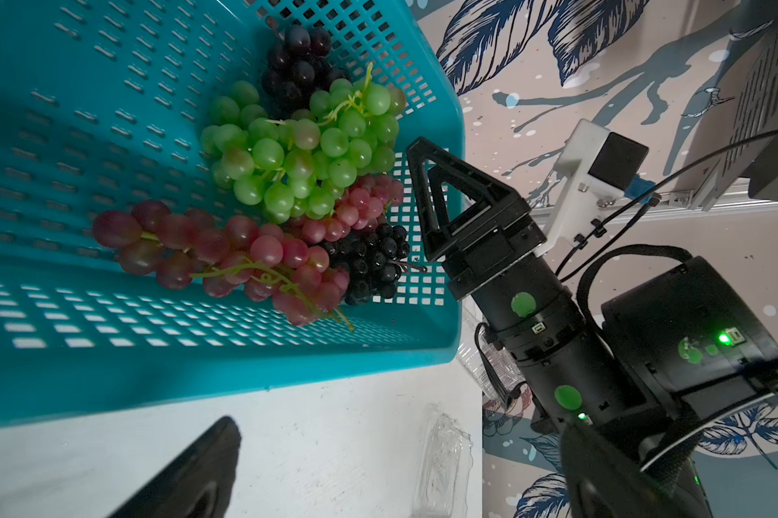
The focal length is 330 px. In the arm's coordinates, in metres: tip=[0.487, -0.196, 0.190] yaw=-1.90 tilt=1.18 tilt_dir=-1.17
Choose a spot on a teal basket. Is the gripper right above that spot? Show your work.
Teal basket: at (87, 56)
Where the gripper would land: (252, 401)
Gap right in the image ≈ -0.037 m
Gap up in the image ≈ 0.155 m
Image right, in the arm's axes = (cos(yaw), sin(yaw)) = (cos(-1.90), sin(-1.90)) = (-0.323, -0.946)
Image up, in the arm's axes = (-sin(yaw), cos(yaw)) = (0.946, -0.323)
Move = gap right × image right + gap up × image up = -0.037 × (-0.323, -0.946) + 0.155 × (0.946, -0.323) = (0.159, -0.015) m
Goal = tip + move = (0.487, -0.196) + (0.159, -0.015) = (0.646, -0.211) m
Distance to move = √(0.159² + (-0.015)²) = 0.160 m
Lined up (within 0.02 m)? 0.160 ≥ 0.02, so no
